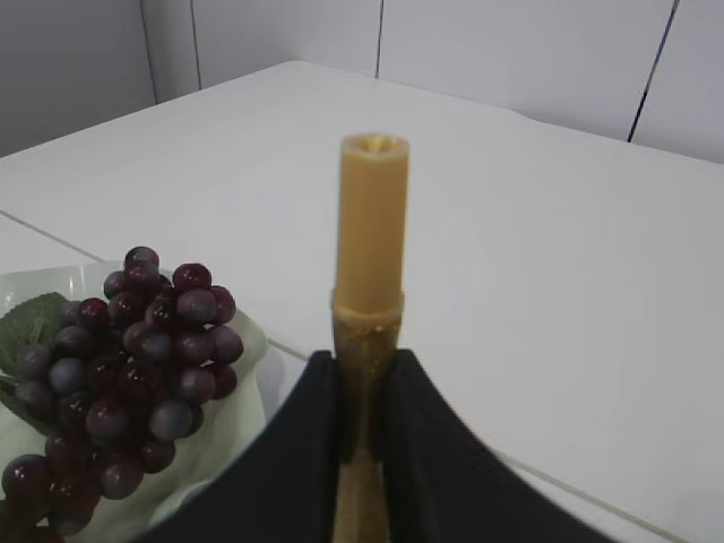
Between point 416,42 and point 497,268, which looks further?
point 416,42

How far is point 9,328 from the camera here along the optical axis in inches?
12.72

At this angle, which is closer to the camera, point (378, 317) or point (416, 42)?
point (378, 317)

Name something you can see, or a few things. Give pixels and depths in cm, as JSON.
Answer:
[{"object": "gold glue stick", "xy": [371, 238], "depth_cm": 9.5}]

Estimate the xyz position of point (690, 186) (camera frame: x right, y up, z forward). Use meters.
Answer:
(0.376, 0.074, 0.645)

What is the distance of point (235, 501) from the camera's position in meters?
0.067

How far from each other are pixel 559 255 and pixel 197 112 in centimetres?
51.6

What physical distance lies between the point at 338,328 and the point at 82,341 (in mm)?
240

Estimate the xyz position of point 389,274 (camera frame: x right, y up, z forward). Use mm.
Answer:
(5, -4, 99)

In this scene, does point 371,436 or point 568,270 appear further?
point 568,270

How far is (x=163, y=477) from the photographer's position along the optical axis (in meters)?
0.279

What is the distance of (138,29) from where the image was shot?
3.675 ft

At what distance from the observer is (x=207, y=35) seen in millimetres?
1072

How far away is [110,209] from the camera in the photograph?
53.3 centimetres

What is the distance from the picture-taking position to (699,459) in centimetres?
32.7

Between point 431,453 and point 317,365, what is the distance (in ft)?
0.115

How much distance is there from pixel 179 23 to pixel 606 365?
40.28 inches

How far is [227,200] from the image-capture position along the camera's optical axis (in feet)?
1.835
